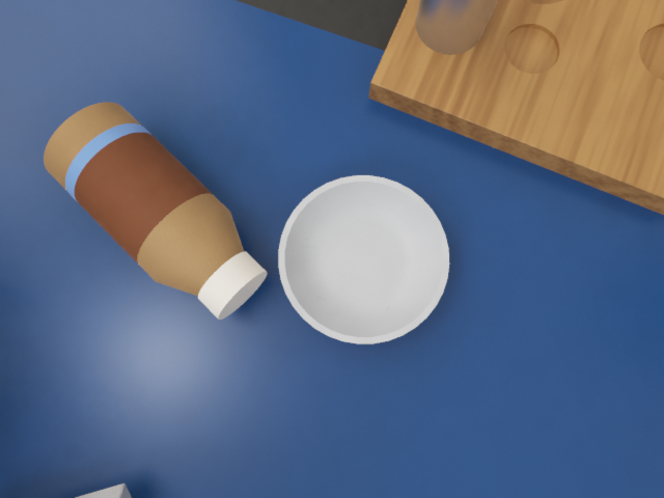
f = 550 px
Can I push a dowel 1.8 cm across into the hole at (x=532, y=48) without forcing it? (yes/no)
Yes.
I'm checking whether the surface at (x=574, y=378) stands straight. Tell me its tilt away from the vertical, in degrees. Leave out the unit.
90
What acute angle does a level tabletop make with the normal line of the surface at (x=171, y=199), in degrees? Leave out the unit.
69
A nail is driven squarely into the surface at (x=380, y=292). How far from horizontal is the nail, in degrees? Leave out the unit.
90
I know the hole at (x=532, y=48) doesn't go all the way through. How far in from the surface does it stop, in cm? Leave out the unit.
0.3
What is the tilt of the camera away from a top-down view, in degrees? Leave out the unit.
11
